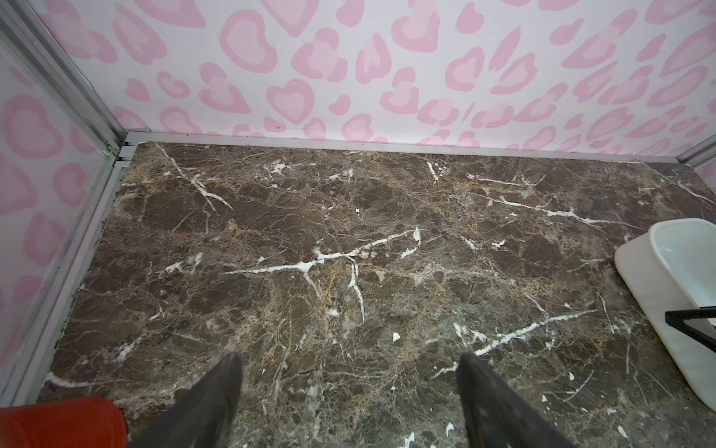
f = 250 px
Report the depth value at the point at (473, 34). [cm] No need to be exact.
34 centimetres
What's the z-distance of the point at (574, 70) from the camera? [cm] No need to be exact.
39 centimetres
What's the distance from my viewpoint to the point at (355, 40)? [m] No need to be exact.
0.33 metres
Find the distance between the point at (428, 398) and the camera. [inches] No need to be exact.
11 inches
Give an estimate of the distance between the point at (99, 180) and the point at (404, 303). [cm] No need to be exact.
49 centimetres
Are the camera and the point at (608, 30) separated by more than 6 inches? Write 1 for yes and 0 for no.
1
